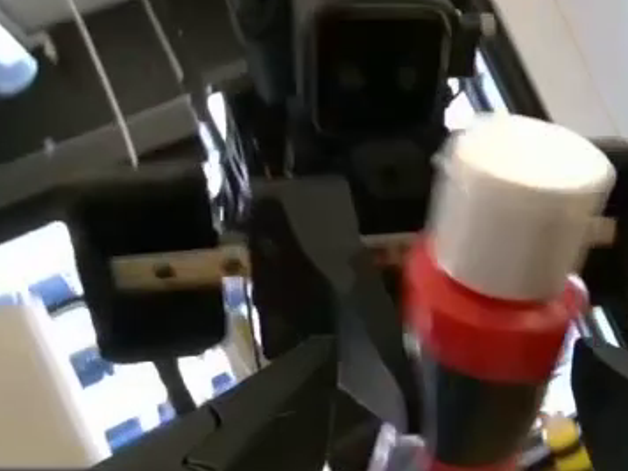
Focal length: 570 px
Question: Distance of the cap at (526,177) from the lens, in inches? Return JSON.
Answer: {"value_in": 3.3}

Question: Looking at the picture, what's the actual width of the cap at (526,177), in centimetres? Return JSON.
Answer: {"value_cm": 2.6}

